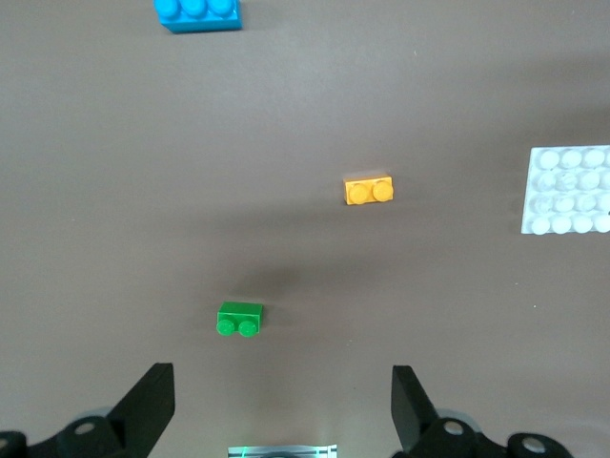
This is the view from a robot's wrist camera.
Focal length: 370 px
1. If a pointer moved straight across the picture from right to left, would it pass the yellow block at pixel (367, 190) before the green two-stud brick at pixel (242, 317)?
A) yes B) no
A) yes
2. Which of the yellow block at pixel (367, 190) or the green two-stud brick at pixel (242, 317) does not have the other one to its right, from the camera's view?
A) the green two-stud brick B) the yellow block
B) the yellow block
